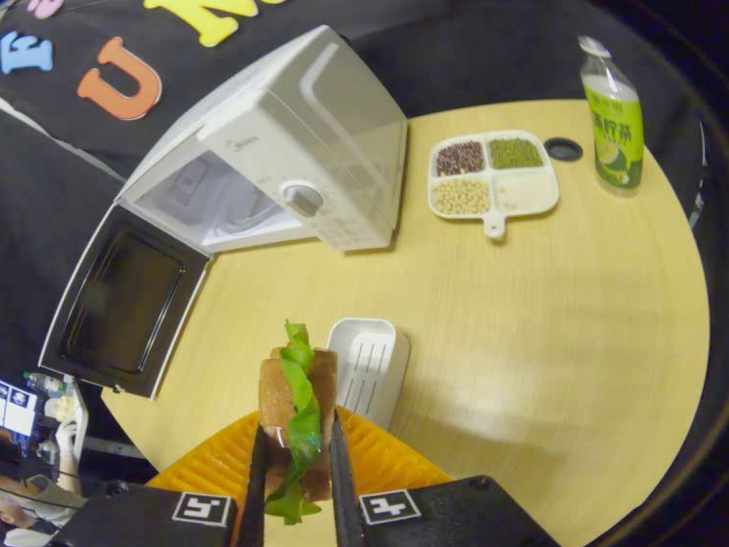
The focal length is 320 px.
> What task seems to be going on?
The gripper seems to be moving a sandwich, perhaps to or from the open microwave.
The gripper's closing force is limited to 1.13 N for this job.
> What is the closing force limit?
1.13 N
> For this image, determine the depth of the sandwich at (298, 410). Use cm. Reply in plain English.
Approximately 10.7 centimetres.
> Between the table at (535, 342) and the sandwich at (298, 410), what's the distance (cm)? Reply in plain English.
Looks like 21.5 centimetres.
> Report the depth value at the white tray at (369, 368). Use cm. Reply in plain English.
That's 28.0 centimetres.
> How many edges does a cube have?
A cube has twelve edges.
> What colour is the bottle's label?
Mostly green
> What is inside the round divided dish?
The divided dish is roughly square rather than round, and it holds what look like beans or grains.
